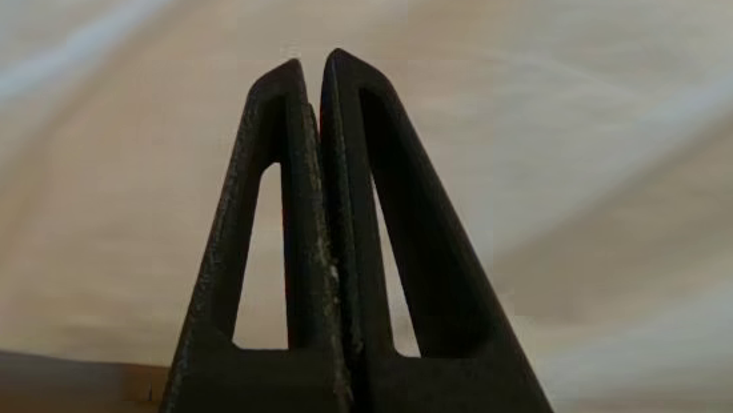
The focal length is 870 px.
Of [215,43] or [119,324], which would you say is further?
[119,324]

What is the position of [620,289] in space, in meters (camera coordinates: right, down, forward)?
(0.124, 0.040, 0.457)

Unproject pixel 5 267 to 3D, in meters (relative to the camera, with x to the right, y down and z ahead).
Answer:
(-0.212, 0.036, 0.489)

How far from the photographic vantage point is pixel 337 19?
1.397 feet

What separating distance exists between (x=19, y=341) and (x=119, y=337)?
0.068 metres

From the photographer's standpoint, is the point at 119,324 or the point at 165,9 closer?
the point at 165,9

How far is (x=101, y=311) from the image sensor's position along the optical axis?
19.47 inches

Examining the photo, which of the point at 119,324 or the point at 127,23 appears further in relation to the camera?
the point at 119,324

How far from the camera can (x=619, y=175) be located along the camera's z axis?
0.430 m

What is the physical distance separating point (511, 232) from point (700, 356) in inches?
4.08

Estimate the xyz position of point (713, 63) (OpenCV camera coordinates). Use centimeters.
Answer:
(15.8, -6.7, 41.9)

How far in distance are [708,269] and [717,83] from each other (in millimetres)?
92

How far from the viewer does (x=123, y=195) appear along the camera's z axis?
1.492 ft

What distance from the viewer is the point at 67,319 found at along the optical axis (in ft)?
1.649

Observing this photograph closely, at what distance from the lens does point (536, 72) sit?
1.426 ft

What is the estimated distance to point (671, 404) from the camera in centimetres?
45.7

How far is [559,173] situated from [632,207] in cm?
3.7

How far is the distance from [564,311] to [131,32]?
10.36 inches

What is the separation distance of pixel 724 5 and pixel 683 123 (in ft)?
0.193

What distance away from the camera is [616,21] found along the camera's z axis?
1.400 feet

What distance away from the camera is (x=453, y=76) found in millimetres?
442
